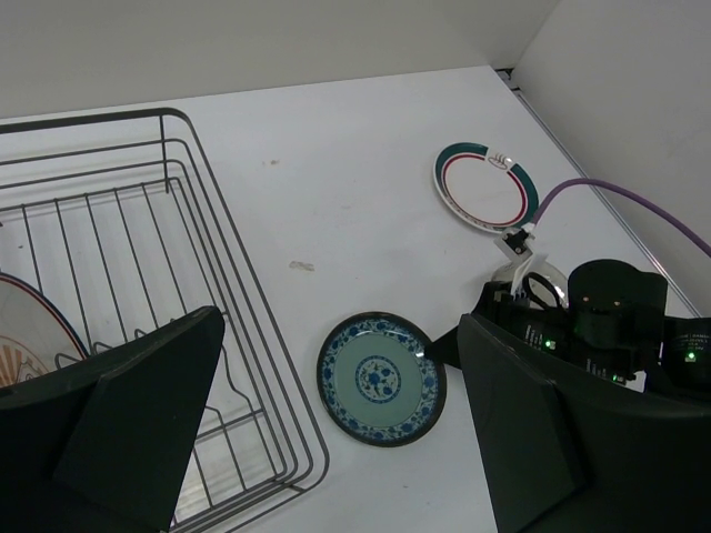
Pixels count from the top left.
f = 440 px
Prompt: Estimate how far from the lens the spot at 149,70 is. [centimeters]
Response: Looks like 56.6 centimeters.

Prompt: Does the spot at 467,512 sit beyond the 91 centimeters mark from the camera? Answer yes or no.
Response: no

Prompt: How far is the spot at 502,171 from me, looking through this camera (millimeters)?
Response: I'd say 719 millimeters.

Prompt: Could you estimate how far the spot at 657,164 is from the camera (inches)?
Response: Its depth is about 28.8 inches.

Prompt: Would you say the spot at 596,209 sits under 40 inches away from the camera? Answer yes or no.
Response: yes

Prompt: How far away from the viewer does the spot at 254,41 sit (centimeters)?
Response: Around 59.9 centimeters.

